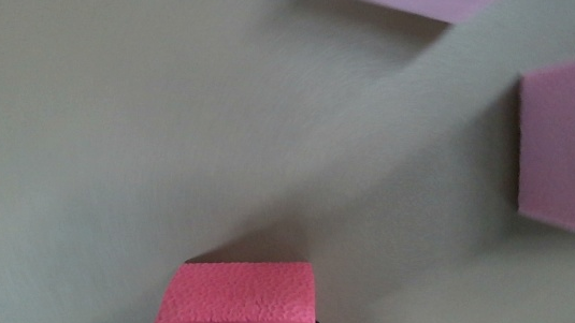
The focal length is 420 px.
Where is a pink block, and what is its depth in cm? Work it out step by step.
Location: (564, 97)
Edges: (562, 64), (562, 226)
Size in the image = 226 - 64 = 162 px
Physical size ≈ 5.9 cm
Depth = focal length * physical size / size in the image = 420 * 5.9 / 162 = 15.3 cm
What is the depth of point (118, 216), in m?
0.19
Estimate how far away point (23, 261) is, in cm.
20.0
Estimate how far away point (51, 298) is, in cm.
20.2
